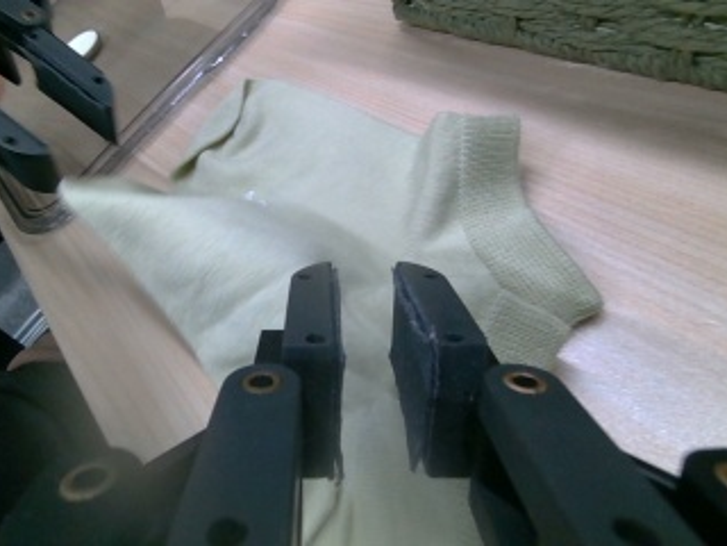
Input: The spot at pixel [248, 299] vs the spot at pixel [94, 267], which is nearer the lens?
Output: The spot at pixel [248, 299]
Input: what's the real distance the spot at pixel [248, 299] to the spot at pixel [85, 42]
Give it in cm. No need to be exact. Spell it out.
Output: Thirty-two centimetres
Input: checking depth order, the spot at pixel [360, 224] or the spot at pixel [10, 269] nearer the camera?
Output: The spot at pixel [360, 224]
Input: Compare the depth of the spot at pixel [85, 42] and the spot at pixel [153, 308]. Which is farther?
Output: The spot at pixel [85, 42]
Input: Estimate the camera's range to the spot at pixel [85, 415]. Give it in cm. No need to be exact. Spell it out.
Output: Twenty-five centimetres
